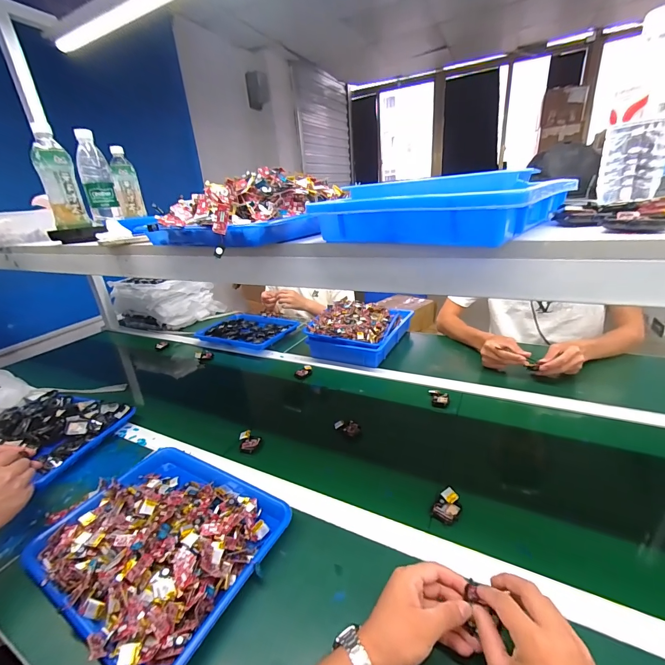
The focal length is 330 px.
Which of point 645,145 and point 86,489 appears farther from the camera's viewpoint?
point 86,489

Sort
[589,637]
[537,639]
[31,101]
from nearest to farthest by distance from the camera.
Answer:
[537,639]
[589,637]
[31,101]

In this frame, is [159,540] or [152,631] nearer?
[152,631]

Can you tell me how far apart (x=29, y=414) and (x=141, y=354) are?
2.068 feet

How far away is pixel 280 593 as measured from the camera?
421 millimetres

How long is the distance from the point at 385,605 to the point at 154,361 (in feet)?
4.282

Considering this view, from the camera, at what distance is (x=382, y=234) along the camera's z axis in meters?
0.332

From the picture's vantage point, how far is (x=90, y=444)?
0.691m

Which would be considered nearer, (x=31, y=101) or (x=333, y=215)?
(x=333, y=215)

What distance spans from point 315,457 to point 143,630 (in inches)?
15.99

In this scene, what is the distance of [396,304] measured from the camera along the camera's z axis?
2.604 metres

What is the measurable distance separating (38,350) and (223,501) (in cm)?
150.7

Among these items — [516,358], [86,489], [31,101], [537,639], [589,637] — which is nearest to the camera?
[537,639]

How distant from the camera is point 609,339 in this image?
869mm

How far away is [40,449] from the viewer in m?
0.708

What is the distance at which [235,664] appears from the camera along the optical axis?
1.192 ft

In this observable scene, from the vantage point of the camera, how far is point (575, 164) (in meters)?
0.692

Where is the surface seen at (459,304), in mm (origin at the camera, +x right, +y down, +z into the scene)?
(412, -91, 1081)

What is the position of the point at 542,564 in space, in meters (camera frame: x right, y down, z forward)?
(0.277, 0.306, 0.440)

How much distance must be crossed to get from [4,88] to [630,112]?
70.69 inches

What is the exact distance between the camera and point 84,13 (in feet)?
3.749

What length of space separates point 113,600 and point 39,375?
0.855 metres

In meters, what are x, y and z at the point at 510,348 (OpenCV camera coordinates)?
(0.447, 0.039, 0.837)
